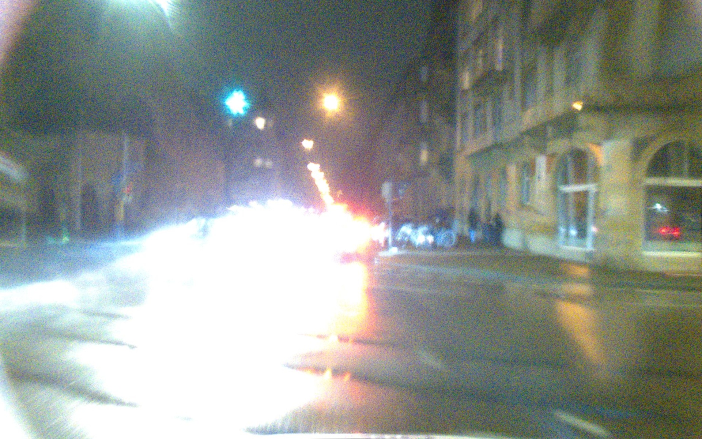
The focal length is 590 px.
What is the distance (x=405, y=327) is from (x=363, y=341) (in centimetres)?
109

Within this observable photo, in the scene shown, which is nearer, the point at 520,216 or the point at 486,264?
the point at 486,264

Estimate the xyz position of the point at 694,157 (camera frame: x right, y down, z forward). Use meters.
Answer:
(9.89, -1.63, 17.26)

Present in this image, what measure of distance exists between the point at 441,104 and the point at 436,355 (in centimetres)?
3649

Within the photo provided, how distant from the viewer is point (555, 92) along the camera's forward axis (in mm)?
22708

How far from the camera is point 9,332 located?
23.7 ft

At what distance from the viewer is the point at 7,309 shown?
8.88 metres

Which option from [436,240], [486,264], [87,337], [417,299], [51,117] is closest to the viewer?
[87,337]

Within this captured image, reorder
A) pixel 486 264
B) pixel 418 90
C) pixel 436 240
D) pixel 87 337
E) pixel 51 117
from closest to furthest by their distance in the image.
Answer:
pixel 87 337 < pixel 486 264 < pixel 436 240 < pixel 51 117 < pixel 418 90

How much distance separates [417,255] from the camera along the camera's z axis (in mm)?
23586

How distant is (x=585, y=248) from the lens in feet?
65.2

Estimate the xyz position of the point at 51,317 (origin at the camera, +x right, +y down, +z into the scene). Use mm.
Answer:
(-4358, 1380, 8429)

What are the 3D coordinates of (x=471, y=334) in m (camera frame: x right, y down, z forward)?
(1.46, 1.45, 7.54)

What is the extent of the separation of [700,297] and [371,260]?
54.9 feet

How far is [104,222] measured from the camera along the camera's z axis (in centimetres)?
4399

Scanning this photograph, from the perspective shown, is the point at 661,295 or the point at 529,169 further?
the point at 529,169

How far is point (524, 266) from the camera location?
1817 centimetres

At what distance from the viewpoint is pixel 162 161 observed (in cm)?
5993

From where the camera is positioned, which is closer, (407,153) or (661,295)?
(661,295)

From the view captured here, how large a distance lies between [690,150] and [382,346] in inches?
572

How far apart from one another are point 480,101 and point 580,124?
48.4 ft

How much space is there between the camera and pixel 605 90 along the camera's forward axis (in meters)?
17.9

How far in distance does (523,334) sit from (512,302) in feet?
10.2
